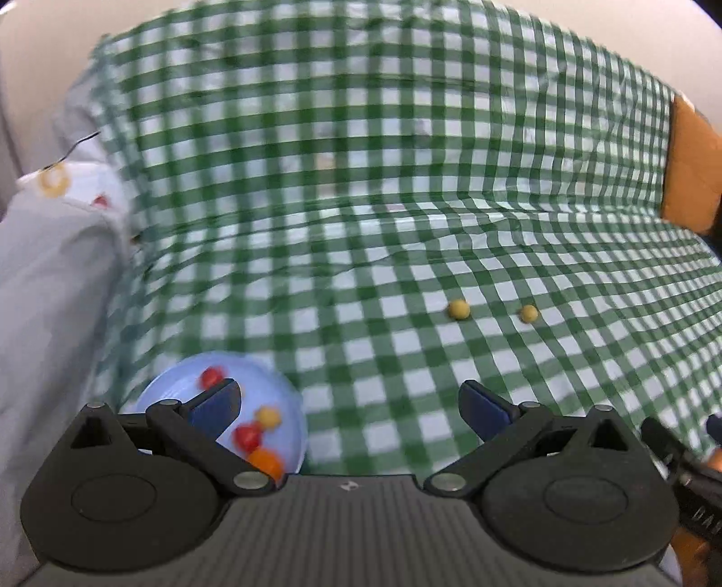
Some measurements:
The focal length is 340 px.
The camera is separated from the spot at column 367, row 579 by 1.4 in.
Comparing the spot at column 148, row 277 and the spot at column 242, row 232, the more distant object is the spot at column 242, row 232.
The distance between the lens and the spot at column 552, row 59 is 18.2 in.
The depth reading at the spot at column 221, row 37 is 15.2 in.
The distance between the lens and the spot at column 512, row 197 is 24.7 in.
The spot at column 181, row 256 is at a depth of 19.4 in.
